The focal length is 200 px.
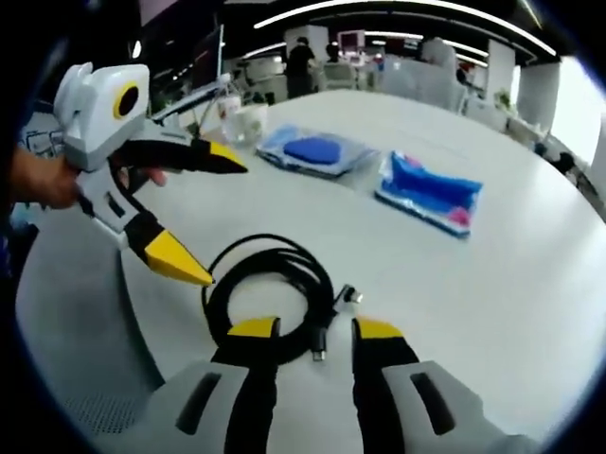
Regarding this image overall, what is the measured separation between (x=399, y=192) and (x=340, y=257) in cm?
11.8

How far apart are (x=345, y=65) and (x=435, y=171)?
116.42 inches

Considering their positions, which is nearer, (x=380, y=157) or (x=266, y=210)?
(x=266, y=210)

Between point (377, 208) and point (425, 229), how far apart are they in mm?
62

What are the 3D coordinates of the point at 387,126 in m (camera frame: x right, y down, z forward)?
(0.189, -0.260, 0.429)

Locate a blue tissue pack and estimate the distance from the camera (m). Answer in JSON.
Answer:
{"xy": [431, 194], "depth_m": 0.218}

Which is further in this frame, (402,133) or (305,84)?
(305,84)

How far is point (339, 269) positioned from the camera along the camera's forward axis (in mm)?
176

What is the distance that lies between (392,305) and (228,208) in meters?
0.22

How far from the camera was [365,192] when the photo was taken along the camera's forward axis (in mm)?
248

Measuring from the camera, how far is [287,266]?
6.84 inches

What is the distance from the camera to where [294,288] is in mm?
166

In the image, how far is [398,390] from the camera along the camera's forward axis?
0.154 ft

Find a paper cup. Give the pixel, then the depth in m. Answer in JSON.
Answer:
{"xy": [248, 118], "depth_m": 0.346}

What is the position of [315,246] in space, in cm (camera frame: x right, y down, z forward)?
(0.4, 1.6, 19.6)

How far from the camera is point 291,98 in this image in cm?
306.8

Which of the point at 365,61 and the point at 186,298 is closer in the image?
the point at 186,298

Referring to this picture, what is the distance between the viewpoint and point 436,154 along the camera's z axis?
1.050 feet

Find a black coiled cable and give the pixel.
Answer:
(270, 288)

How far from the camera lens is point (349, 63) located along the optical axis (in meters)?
2.13
